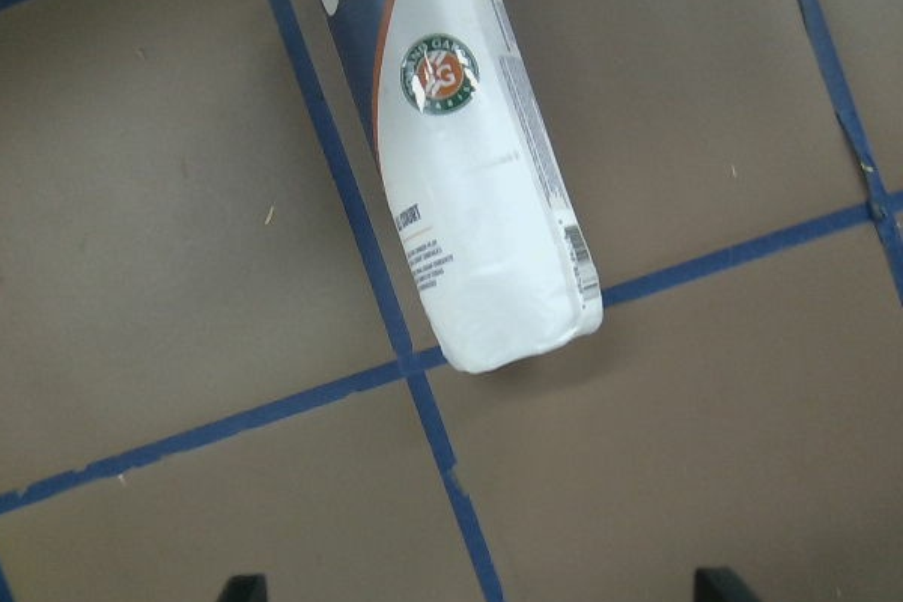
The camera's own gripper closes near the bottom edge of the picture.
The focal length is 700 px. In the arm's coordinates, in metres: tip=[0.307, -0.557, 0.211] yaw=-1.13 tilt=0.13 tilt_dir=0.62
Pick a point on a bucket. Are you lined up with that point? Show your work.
Bucket: pixel (467, 170)
Where the gripper would land: (460, 453)
Offset right in the image: about 0.005 m
Offset up in the image: about 0.132 m
Image right, in the arm's axes = (cos(yaw), sin(yaw)) = (cos(-1.13), sin(-1.13)) = (0.427, -0.904)
Image up, in the arm's axes = (-sin(yaw), cos(yaw)) = (0.904, 0.427)
Move = offset right * image right + offset up * image up = 0.005 * (0.427, -0.904) + 0.132 * (0.904, 0.427) = (0.121, 0.052) m
New position = tip + move = (0.307, -0.557) + (0.121, 0.052) = (0.428, -0.505) m
Distance to move = sqrt(0.121^2 + 0.052^2) = 0.132 m
Lined up (within 0.02 m)? 0.132 >= 0.02, so no
